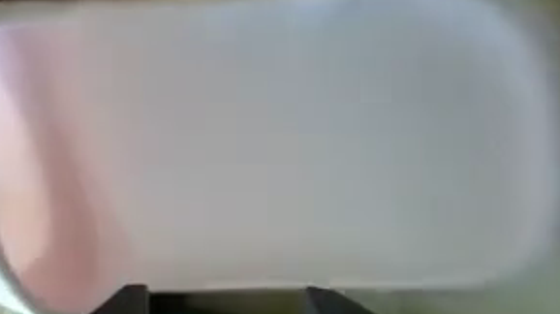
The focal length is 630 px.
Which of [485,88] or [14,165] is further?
[14,165]

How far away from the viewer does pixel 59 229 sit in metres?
0.20

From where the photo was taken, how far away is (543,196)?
0.16 metres

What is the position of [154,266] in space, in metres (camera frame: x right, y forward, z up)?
(-0.043, 0.207, -0.037)

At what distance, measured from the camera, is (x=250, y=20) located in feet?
0.57

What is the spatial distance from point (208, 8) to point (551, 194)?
0.10 meters

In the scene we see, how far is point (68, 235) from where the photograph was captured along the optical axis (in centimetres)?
20.5

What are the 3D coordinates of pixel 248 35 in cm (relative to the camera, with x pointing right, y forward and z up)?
(-0.9, 17.5, 3.3)

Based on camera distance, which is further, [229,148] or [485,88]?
[229,148]

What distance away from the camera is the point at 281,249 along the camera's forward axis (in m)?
0.19

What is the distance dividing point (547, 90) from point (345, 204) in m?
0.06

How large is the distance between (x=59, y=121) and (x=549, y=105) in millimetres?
143

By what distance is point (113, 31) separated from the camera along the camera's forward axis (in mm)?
187

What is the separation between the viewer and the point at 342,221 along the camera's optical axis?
0.18 metres

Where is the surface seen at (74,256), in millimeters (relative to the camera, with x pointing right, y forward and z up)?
(-70, 204, -34)

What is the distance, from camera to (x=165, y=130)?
7.54 inches

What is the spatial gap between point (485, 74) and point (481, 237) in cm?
4.1

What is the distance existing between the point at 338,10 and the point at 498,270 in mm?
78

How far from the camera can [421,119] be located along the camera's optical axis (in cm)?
16.6
